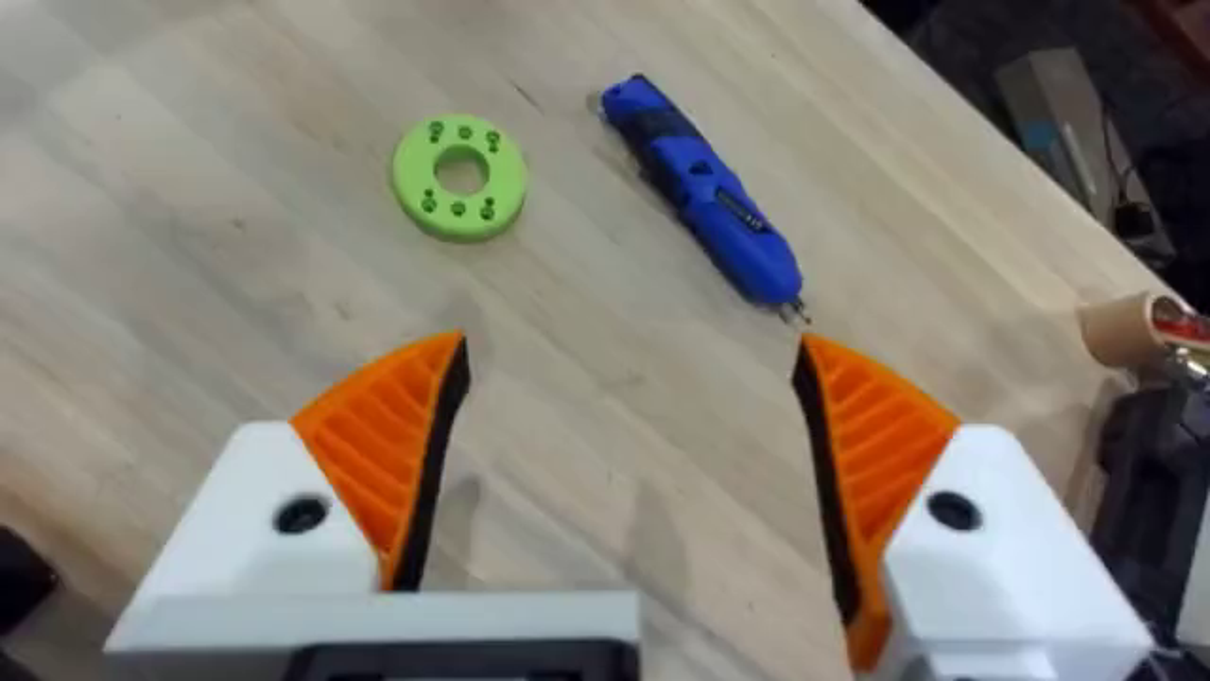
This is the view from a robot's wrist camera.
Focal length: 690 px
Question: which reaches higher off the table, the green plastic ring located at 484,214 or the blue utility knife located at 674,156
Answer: The blue utility knife.

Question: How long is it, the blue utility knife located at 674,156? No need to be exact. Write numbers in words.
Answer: Nine inches.

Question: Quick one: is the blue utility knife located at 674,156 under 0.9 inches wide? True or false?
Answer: False.

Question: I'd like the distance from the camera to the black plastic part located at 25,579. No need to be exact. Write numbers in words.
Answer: Fourteen inches.

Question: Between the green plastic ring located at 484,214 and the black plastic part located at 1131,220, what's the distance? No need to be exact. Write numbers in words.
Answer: Seventy inches.

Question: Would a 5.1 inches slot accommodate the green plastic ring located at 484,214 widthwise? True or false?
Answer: True.

